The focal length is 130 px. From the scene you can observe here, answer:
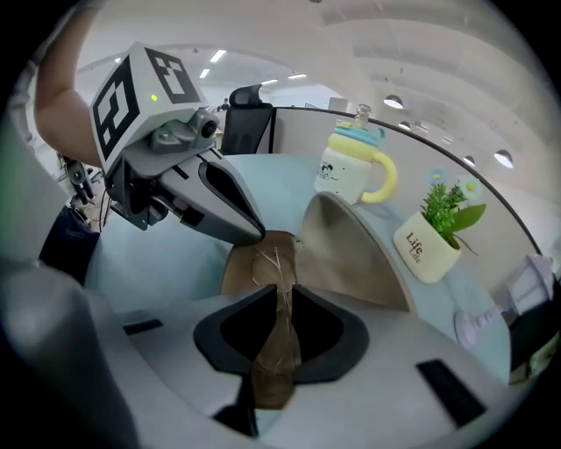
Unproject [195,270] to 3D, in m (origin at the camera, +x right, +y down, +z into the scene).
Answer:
(-0.105, 0.057, 0.130)

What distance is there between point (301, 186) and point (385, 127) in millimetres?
479

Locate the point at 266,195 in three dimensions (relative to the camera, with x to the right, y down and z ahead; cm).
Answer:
(-4.1, -5.6, 27.3)

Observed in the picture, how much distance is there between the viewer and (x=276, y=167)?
0.414 m

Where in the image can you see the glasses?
(273,351)

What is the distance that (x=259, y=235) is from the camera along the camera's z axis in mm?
128

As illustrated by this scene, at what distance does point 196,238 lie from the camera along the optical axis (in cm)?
16.4

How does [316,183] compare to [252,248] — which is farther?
[316,183]

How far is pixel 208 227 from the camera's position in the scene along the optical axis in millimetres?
101

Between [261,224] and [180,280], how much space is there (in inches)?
4.45

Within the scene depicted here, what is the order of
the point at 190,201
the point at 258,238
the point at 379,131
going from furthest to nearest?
the point at 379,131 → the point at 258,238 → the point at 190,201

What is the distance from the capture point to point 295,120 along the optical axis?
71.0cm

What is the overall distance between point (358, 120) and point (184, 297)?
1.288ft

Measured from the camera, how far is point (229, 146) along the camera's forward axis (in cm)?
94.4

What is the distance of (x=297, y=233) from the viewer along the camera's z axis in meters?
0.199

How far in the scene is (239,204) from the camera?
13.6 cm

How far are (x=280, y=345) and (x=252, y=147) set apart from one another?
3.238ft

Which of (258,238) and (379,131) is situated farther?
(379,131)
